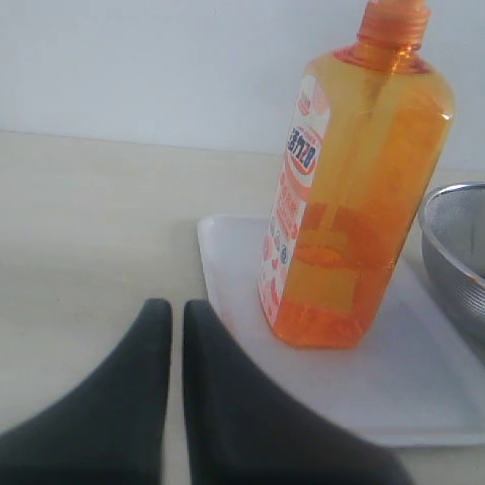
In the photo, the tray at 429,398 is found to the right of the gripper.
Measured left/right from the fingertips, the bottle at 353,181 sits 0.10 metres to the right.
Relative to the camera, the bottle at 353,181 sits at a depth of 0.29 metres.
Counting only the direction the gripper points, the tray at 429,398 is ahead of the jaw tips by 0.18 metres.
